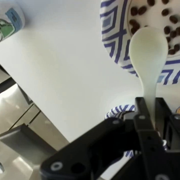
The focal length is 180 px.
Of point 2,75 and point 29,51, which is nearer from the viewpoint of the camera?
point 29,51

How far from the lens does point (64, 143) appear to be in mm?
2322

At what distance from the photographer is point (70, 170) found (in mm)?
85

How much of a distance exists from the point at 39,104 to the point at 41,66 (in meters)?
0.13

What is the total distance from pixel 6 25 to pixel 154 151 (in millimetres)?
316

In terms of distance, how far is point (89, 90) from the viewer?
1.221 ft

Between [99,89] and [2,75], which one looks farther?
[2,75]

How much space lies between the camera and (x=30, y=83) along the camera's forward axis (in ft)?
1.53

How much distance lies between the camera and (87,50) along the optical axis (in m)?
0.32

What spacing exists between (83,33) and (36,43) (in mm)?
116

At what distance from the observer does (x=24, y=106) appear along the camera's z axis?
220.3 centimetres

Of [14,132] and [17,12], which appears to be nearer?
[17,12]

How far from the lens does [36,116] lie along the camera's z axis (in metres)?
2.26

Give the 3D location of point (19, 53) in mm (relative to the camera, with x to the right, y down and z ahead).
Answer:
(-149, -78, 420)

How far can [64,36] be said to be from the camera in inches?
12.79

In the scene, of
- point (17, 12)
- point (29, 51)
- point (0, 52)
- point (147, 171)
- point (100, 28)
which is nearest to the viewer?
point (147, 171)

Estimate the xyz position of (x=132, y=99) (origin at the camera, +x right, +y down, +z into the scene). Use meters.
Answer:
(0.078, 0.018, 0.326)

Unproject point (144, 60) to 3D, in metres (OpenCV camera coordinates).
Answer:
(0.052, -0.029, 0.171)

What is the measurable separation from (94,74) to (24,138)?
1.22 meters

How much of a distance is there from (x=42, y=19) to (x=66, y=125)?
270 millimetres

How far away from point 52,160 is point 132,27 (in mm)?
207

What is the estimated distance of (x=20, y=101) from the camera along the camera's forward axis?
220.4 cm

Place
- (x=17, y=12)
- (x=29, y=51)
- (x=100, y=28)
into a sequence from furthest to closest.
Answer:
(x=29, y=51), (x=17, y=12), (x=100, y=28)
